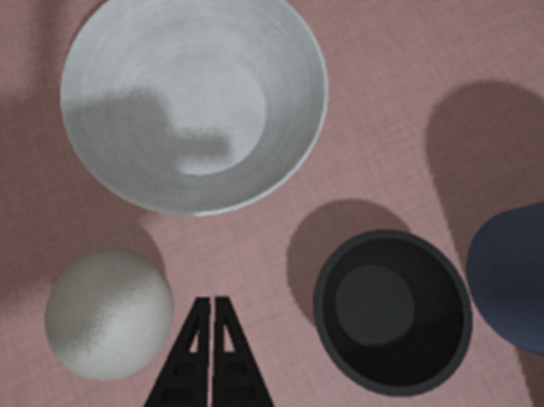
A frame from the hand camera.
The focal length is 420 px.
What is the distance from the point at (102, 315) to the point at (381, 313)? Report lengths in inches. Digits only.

6.3

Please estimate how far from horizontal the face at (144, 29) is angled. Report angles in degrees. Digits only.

54

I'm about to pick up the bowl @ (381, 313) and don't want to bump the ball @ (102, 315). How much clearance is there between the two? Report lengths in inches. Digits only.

3.0

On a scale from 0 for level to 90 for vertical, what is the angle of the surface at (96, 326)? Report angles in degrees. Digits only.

8

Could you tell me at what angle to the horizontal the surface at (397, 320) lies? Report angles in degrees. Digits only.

0

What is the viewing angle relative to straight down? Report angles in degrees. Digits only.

11

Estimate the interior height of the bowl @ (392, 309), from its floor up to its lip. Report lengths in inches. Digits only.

1.2

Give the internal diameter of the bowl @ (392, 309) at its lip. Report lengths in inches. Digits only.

3.0

